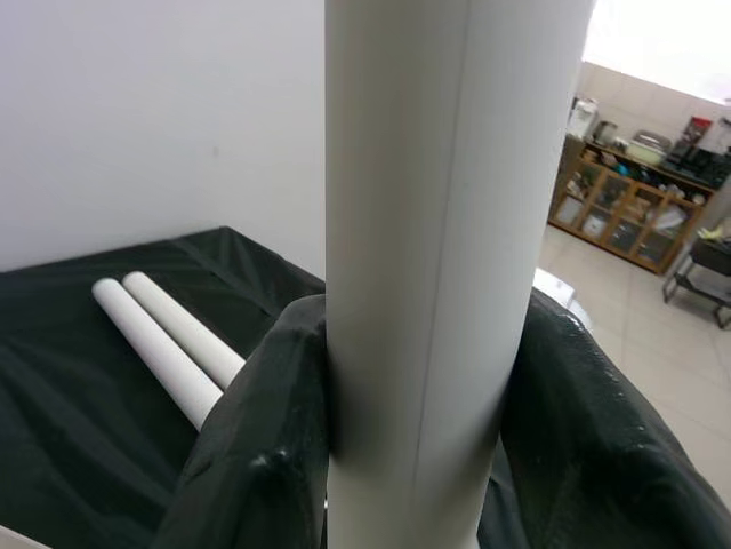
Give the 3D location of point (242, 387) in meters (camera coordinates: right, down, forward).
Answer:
(-0.017, 0.015, 0.064)

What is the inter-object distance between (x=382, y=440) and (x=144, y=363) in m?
0.42

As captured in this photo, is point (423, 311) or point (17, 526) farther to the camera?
point (17, 526)

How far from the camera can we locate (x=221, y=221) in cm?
71.8

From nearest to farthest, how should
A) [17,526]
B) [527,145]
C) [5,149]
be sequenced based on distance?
[527,145] < [17,526] < [5,149]

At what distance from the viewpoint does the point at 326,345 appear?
0.247 ft

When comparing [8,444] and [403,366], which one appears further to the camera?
[8,444]

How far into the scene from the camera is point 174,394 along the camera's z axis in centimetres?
39.1

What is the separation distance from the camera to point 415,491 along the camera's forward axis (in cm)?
7.5

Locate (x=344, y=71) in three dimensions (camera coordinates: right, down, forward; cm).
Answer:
(-0.3, -2.6, 5.9)

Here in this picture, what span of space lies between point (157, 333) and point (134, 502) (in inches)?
6.30

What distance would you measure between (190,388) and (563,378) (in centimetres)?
38.0

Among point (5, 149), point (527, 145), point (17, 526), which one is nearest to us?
point (527, 145)

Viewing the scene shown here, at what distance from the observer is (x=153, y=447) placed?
358 mm

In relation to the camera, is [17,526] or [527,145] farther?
[17,526]

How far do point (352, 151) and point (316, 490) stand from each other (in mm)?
45

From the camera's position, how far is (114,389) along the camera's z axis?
395 millimetres

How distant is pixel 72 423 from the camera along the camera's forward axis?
357 mm

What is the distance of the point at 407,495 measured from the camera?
0.250 ft

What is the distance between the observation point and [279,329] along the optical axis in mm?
75

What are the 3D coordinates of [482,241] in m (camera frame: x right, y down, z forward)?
(0.015, -0.004, 0.060)
